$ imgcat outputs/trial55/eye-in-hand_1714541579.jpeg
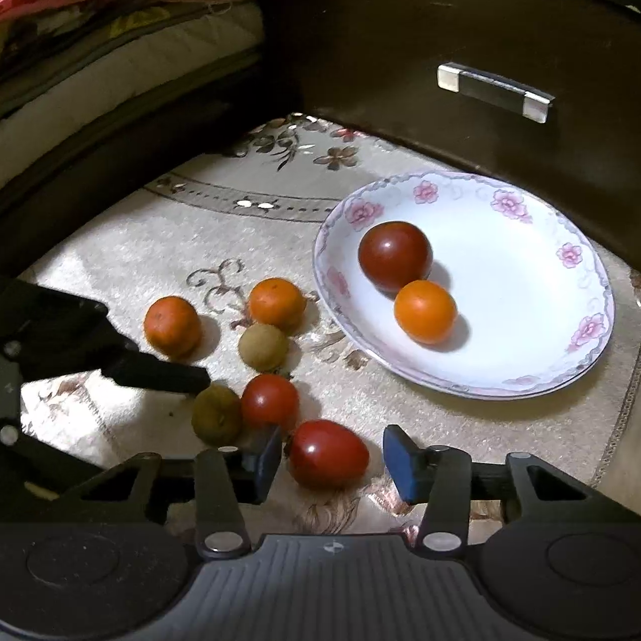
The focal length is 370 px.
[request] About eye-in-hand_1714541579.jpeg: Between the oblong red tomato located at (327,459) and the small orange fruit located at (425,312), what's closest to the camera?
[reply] Between the oblong red tomato located at (327,459) and the small orange fruit located at (425,312), the one more in the foreground is the oblong red tomato.
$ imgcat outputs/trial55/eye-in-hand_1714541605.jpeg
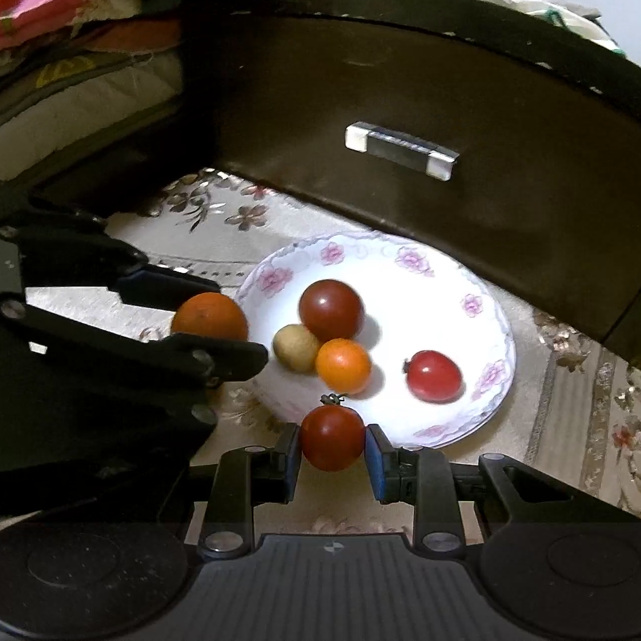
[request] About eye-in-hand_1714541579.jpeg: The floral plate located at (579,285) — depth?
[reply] Looking through the camera, the floral plate located at (579,285) is about 19.4 cm away.
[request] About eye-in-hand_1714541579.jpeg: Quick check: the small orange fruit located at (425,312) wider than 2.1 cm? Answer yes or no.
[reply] yes
